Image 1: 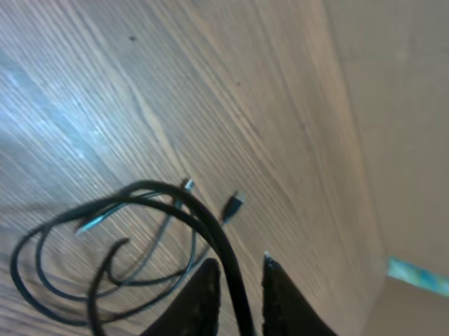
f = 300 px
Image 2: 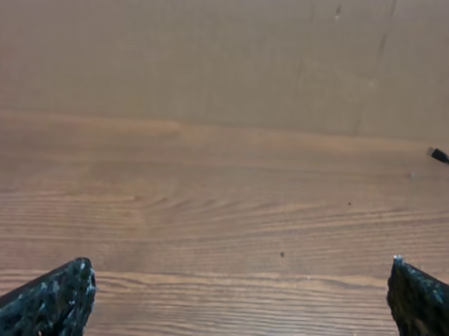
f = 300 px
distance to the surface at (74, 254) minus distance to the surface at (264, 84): -274 millimetres.
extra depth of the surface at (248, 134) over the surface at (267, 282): 298 millimetres.
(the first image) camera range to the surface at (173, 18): 329 millimetres.
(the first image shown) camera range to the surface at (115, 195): 318 millimetres.
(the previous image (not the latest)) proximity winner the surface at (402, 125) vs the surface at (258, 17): The surface at (258, 17).
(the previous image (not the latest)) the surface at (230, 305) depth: 459 millimetres.
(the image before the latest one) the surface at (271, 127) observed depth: 461 millimetres.
